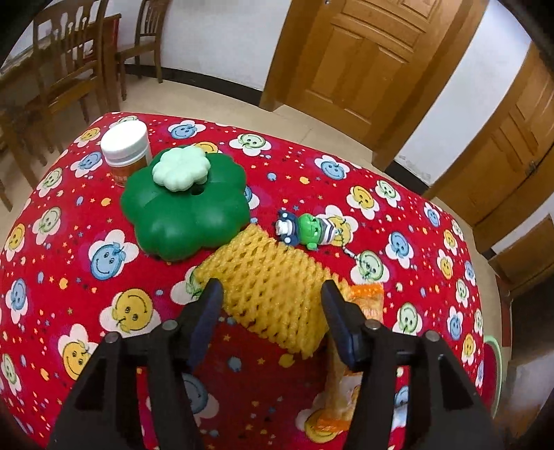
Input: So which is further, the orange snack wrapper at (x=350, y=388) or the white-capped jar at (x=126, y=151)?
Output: white-capped jar
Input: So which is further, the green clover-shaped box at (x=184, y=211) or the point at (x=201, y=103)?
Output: point at (x=201, y=103)
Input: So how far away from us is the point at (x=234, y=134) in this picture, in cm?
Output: 20.4
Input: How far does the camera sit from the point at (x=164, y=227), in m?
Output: 0.113
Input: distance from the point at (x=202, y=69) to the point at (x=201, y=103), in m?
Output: 0.345
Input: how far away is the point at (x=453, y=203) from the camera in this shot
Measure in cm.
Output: 134.5
